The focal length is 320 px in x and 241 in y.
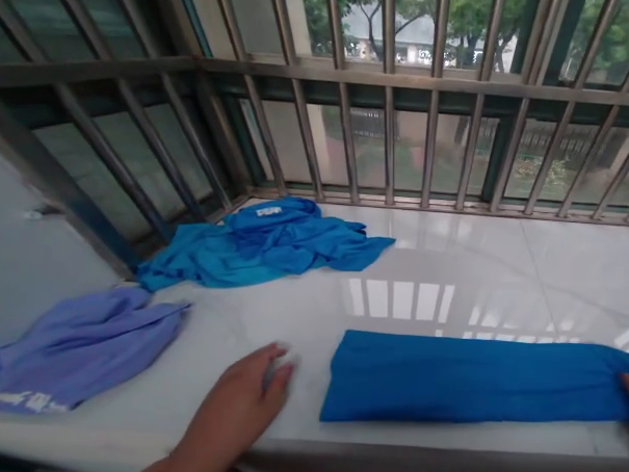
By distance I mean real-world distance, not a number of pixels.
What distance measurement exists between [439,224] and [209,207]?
61.9 centimetres

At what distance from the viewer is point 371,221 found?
3.285 feet

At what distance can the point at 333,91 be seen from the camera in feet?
2.405

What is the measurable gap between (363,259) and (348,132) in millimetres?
404

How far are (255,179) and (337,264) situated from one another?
0.538 meters

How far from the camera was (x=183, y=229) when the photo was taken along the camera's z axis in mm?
866

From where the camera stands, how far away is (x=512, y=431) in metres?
0.367

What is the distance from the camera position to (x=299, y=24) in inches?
75.02

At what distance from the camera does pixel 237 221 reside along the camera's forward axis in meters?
0.780

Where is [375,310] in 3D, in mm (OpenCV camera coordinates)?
(261, 436, 1460)

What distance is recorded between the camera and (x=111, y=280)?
2.632ft

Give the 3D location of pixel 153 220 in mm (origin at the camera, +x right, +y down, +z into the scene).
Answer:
(-301, -44, 826)

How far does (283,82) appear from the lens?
0.823 metres

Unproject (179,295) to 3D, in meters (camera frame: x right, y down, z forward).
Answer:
(-0.224, 0.141, 0.727)

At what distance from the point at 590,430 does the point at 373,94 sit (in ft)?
2.934

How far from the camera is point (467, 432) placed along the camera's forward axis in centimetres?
38.9
